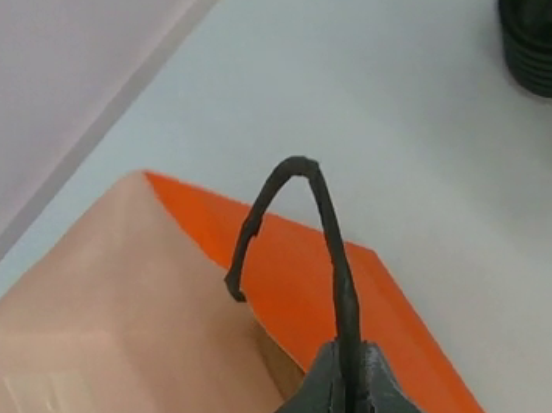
Depth comparison of the point at <22, 27> and the point at <47, 210>: the farther is the point at <47, 210>.
Between the point at <324, 385> and the point at <112, 159>, the more distant from the lens is the point at <112, 159>.
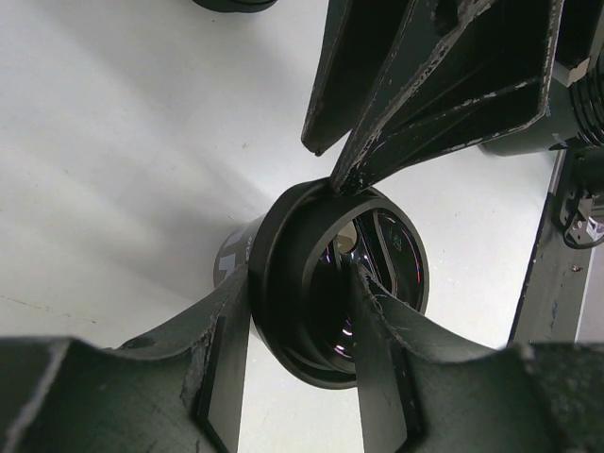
Depth comparison of the point at <226, 156> and the point at <587, 334>: the farther is the point at <587, 334>.
Between the point at <253, 376> and the point at <504, 147>, the more distant from the lens is the point at <504, 147>.
